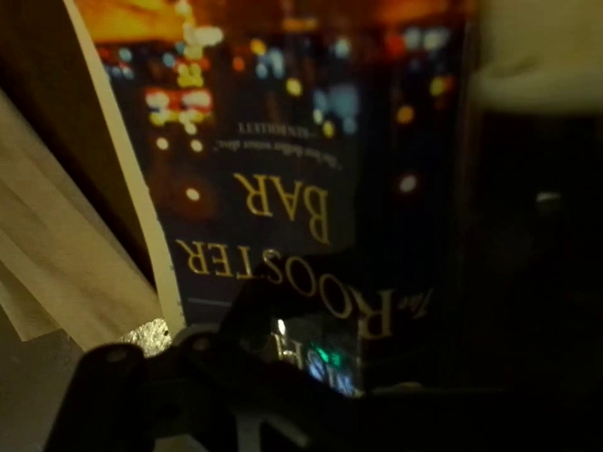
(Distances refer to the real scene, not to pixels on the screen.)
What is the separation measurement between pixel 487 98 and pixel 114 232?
0.534 feet

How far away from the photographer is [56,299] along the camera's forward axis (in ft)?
0.82

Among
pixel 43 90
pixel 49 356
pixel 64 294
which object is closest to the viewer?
pixel 43 90

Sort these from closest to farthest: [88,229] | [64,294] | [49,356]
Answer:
1. [88,229]
2. [64,294]
3. [49,356]

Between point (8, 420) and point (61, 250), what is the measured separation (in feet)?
0.76

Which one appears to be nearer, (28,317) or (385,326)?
(385,326)

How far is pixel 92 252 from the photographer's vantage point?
21.6cm

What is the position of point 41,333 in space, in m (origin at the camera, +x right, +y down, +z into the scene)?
(-0.152, 0.063, 0.270)

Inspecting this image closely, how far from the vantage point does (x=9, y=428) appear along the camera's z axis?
372 mm

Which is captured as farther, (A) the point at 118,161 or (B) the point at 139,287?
(B) the point at 139,287

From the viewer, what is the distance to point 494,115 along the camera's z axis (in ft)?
0.41

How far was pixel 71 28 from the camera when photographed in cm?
16.2

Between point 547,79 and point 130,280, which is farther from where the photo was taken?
point 130,280

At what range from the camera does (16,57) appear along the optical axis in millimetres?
178

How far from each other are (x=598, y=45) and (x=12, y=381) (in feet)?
1.25

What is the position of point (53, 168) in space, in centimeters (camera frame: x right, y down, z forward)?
(-10.5, -2.4, 19.7)

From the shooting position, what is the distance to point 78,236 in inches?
8.43

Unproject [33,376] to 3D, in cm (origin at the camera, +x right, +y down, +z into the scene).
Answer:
(-17.9, 10.1, 30.9)

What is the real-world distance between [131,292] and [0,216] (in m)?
0.08

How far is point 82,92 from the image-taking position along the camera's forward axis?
17.5 cm

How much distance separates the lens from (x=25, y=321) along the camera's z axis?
26.8 centimetres

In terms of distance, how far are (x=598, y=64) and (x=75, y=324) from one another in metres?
0.26
